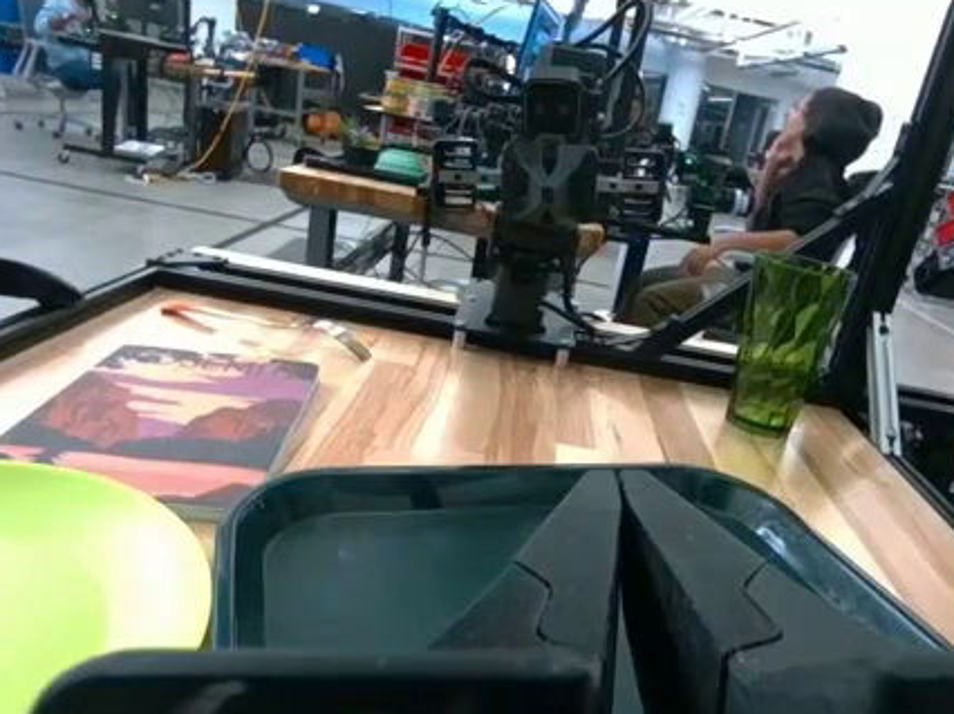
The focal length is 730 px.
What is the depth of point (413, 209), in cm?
169.9
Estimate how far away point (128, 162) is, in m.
5.104
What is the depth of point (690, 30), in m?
4.712
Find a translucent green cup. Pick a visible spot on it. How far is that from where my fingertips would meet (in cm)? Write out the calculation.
Where the fingertips would meet: at (625, 506), depth ≈ 11.0 cm
Translucent green cup: at (800, 294), depth ≈ 64.8 cm
Ahead = object depth - fingertip depth = 64.8 - 11.0 = 53.8 cm
Right of the fingertips ≈ 20.7 cm
Down from the fingertips ≈ -9.5 cm
Total distance = √(ahead² + right² + down²) = √(53.8² + 20.7² + (-9.5)²) = 58.4 cm
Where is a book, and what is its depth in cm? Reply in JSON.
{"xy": [173, 419], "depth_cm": 47.7}
